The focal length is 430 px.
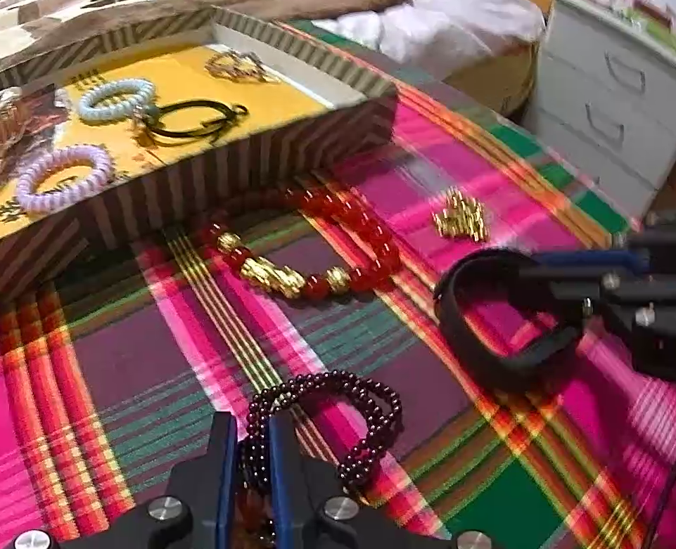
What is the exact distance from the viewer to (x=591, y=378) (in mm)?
157

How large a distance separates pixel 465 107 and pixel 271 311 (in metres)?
0.237

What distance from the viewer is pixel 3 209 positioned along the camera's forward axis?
0.174m

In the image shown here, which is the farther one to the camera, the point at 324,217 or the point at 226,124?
the point at 226,124

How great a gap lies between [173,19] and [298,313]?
0.310 m

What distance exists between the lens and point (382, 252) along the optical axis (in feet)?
0.590

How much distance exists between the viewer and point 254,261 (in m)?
0.165

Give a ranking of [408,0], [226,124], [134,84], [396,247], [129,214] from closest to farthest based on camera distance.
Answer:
[129,214], [396,247], [226,124], [134,84], [408,0]

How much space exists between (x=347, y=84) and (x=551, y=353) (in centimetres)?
19.7

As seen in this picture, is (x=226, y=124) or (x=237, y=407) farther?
(x=226, y=124)

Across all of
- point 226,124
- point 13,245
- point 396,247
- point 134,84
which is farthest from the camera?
point 134,84

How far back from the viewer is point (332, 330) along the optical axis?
6.18 inches

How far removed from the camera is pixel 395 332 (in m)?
0.160

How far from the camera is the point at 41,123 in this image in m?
0.232

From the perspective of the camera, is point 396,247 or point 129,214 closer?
point 129,214

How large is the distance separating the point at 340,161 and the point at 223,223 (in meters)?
0.080

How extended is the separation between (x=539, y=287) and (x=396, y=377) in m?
0.072

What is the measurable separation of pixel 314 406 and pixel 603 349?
13.5cm

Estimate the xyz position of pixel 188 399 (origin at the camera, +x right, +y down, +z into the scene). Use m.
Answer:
(-0.048, 0.041, 0.131)

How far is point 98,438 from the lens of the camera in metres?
0.115

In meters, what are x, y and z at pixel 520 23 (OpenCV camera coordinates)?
(0.453, -0.586, 0.829)

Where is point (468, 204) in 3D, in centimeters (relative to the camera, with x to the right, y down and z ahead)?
(6.9, -3.7, 21.9)

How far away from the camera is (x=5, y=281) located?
0.134 meters
